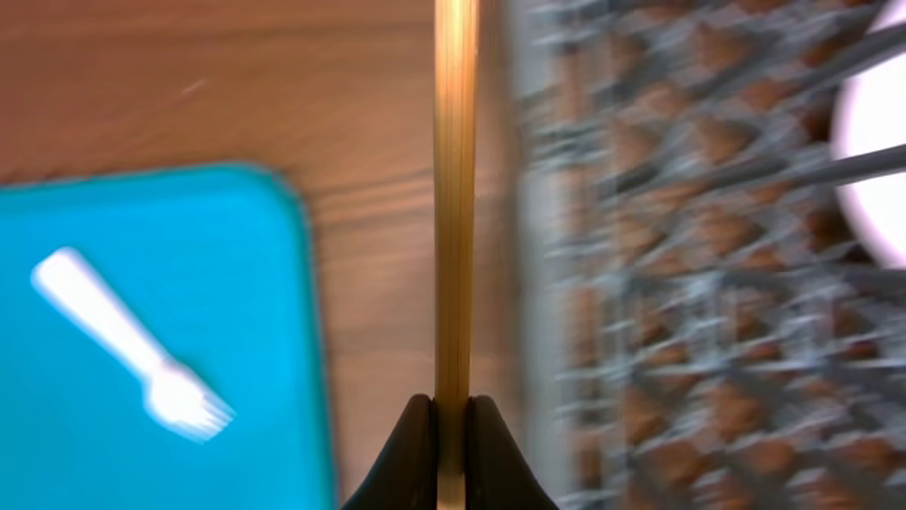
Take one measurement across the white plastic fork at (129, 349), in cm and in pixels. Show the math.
Real span: about 16.1 cm
Opposite edges: (44, 261), (213, 435)
Apparent span = sqrt((213 - 44)^2 + (435 - 261)^2) = 243 px
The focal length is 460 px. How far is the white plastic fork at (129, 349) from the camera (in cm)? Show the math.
Distance = focal length * real span / apparent span = 460 * 16.1 / 243 = 30.5 cm
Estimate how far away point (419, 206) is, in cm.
28.7
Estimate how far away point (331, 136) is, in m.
0.291
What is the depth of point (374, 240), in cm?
28.9
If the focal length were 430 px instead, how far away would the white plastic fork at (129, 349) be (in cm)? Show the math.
Distance = focal length * real span / apparent span = 430 * 16.1 / 243 = 28.5 cm
